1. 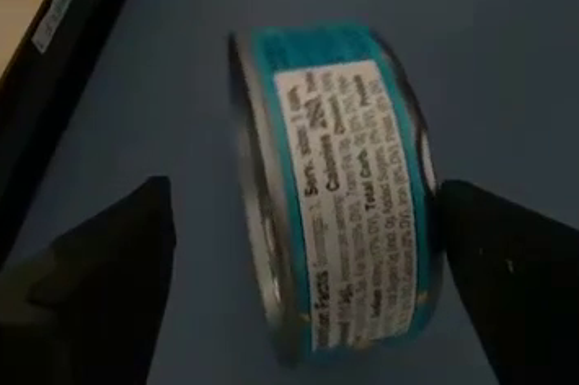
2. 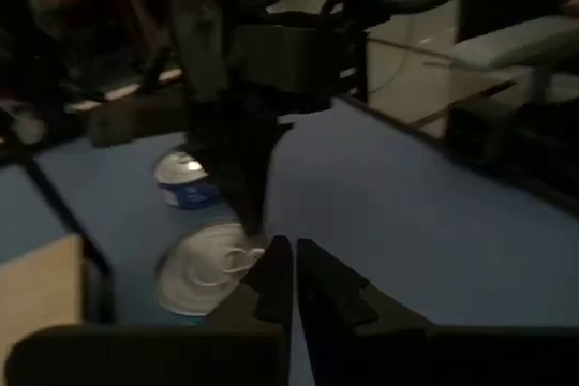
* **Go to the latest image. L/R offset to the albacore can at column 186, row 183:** 9cm left.
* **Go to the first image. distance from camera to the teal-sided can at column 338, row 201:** 10cm.
